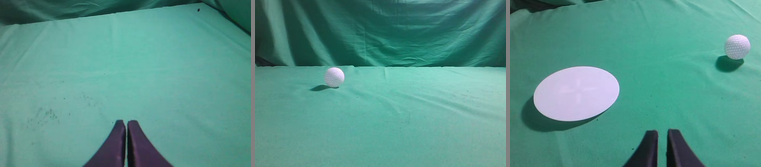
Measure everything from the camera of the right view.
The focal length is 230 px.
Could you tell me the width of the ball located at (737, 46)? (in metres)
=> 0.038 metres
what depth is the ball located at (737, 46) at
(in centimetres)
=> Depth: 35.6 centimetres.
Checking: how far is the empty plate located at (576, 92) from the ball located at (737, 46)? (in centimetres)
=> ~25.3 centimetres
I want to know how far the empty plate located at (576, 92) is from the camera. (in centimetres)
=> Looks like 34.1 centimetres.
